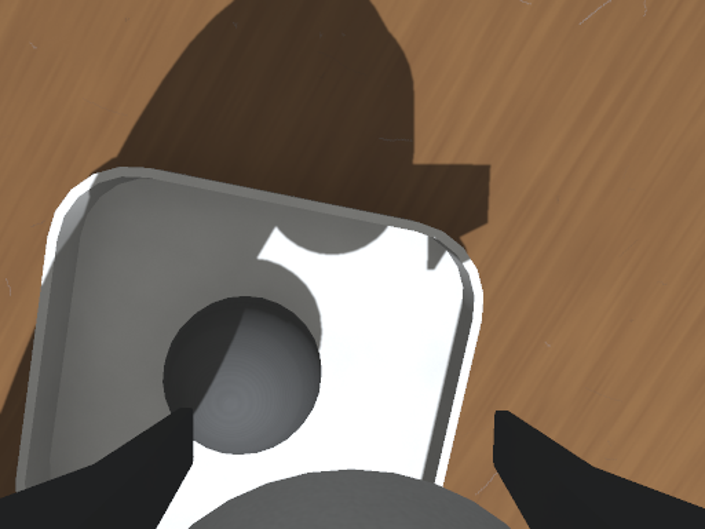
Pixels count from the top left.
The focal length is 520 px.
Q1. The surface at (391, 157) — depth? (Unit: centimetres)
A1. around 25.2 cm

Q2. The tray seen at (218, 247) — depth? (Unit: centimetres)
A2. around 25.1 cm

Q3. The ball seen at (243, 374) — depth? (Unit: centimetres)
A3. around 19.3 cm

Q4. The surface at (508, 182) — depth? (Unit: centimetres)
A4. around 25.5 cm

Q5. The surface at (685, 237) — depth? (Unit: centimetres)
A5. around 26.2 cm

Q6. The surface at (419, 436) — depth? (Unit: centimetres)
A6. around 26.7 cm

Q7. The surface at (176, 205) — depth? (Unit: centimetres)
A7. around 24.8 cm

